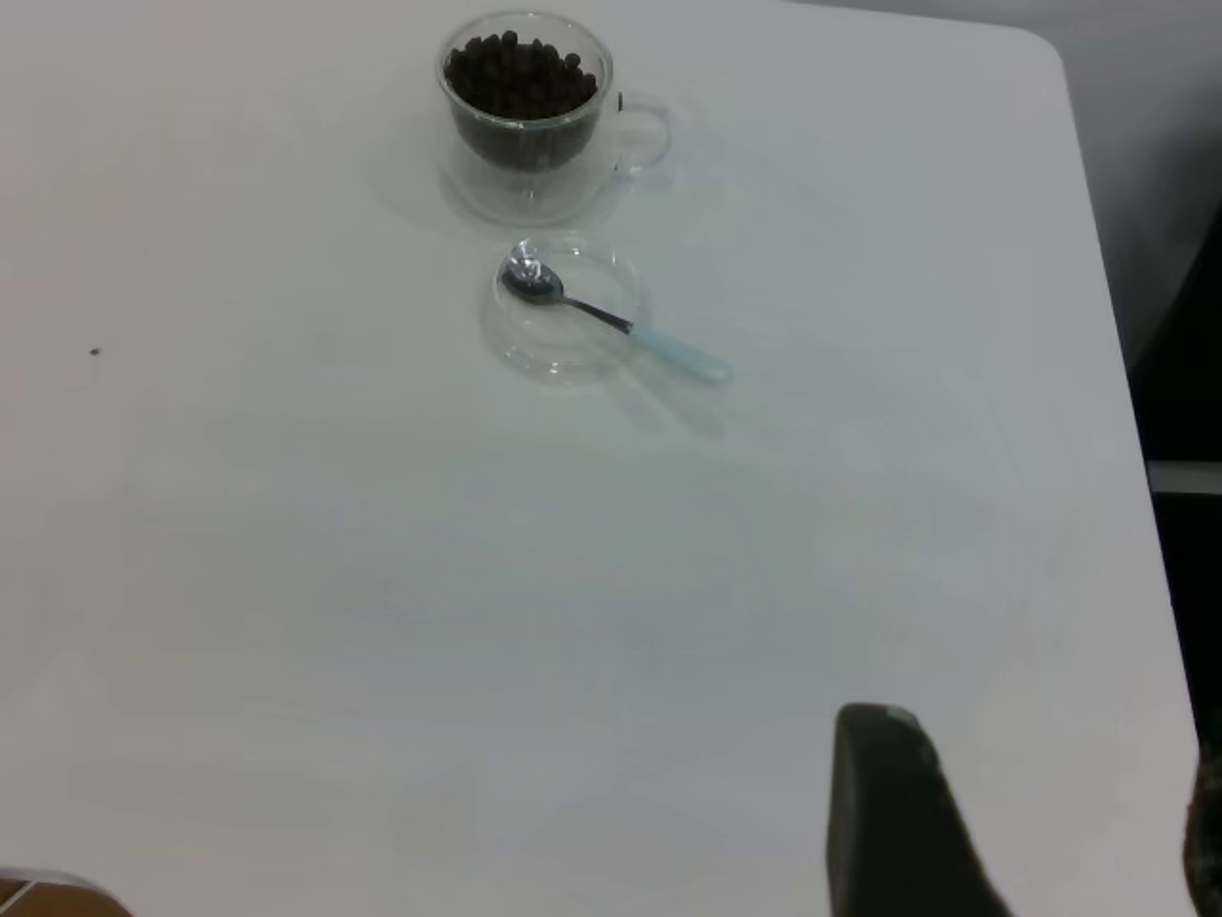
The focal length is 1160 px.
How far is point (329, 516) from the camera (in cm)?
51.8
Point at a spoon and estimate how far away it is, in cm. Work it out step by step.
Pixel: (527, 277)
Edge pixels: (507, 267), (720, 383)
Apparent size = sqrt((720 - 507)**2 + (383 - 267)**2) = 243 px
Real size ~ 12.5 cm
Depth = focal length * real size / apparent size = 1160 * 12.5 / 243 = 59.7 cm
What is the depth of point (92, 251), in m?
0.59
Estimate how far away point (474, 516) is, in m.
0.52
